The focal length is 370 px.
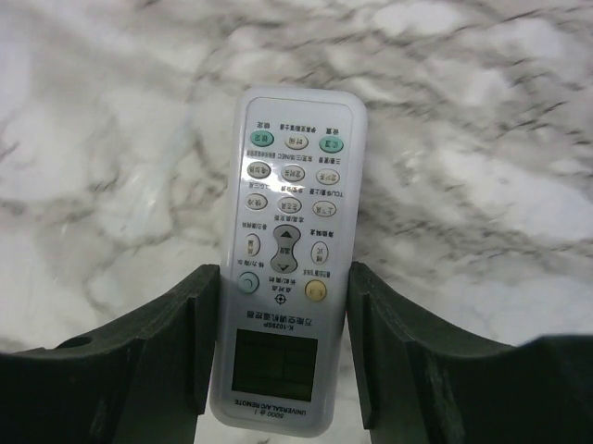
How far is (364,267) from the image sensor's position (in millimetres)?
132

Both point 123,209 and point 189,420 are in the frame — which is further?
point 123,209

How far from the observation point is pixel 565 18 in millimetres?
139

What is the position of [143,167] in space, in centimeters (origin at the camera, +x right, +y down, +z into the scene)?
(-7.1, -2.6, 16.6)

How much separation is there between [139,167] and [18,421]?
5.40 inches

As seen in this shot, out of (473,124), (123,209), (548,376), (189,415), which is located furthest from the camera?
(123,209)

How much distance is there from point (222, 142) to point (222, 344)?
8.5 cm

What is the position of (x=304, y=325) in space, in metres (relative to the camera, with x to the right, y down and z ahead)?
(0.002, 0.035, 0.127)

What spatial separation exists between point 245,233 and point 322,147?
40 millimetres

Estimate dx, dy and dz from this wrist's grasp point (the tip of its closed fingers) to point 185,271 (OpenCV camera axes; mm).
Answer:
(-47, 3, 23)

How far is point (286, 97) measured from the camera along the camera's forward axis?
126 millimetres

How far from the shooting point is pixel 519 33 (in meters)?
0.14

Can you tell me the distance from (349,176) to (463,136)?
0.06 m

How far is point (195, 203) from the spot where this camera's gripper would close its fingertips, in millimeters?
53

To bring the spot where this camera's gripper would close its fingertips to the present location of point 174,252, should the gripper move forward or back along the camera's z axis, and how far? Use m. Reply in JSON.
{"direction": "forward", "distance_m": 0.022}

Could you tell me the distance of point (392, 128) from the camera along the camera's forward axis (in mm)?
152

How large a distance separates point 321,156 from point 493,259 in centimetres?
9.1

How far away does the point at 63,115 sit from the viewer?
6.55 inches

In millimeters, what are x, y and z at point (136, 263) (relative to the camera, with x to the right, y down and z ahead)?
(-78, 19, 174)

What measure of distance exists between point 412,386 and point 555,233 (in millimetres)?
126

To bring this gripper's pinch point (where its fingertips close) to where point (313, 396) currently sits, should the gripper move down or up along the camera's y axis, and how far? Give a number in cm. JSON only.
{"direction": "down", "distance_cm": 4.1}

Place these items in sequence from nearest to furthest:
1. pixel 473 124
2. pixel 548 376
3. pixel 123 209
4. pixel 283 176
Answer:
1. pixel 548 376
2. pixel 283 176
3. pixel 473 124
4. pixel 123 209

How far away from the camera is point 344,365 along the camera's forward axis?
0.559ft

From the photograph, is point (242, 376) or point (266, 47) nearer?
point (242, 376)

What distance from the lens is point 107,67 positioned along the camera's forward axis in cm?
16.1

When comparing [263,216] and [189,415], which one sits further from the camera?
[263,216]

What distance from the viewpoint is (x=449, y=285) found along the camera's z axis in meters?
0.16
